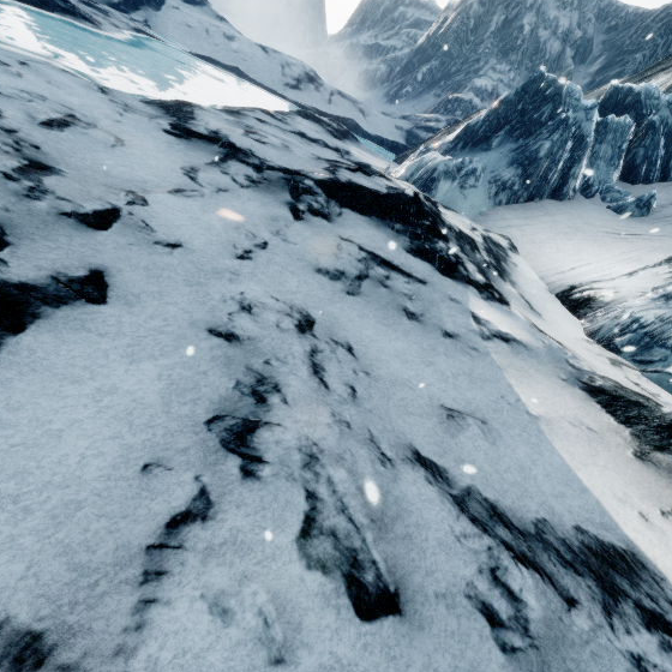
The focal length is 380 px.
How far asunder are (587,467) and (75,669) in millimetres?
6141

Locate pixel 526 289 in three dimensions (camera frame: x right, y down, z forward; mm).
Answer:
(6198, -1546, 12852)

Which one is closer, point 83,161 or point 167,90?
point 83,161

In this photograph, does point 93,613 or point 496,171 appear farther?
point 496,171

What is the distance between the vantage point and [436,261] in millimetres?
9451

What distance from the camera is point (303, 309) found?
579 centimetres

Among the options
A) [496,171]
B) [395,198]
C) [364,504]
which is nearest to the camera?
[364,504]

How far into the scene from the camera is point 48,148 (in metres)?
5.86

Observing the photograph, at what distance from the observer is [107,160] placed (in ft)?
21.9

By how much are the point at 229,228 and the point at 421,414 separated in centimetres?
443

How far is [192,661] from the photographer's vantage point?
7.26 ft

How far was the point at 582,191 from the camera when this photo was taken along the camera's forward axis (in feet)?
68.0

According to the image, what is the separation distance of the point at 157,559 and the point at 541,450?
511cm

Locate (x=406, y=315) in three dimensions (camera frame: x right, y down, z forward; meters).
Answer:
(1.30, -0.41, 7.28)

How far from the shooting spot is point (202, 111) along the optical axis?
37.6 ft

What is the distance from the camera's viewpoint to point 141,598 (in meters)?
2.33

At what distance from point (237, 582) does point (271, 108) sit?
28639mm

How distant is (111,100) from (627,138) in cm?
2614

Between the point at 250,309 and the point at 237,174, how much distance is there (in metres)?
5.01

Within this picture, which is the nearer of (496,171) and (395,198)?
(395,198)

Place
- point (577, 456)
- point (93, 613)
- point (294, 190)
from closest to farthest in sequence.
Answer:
point (93, 613), point (577, 456), point (294, 190)

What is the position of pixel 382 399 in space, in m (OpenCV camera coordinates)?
(0.58, 0.79, 4.99)

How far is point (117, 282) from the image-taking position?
14.3 ft
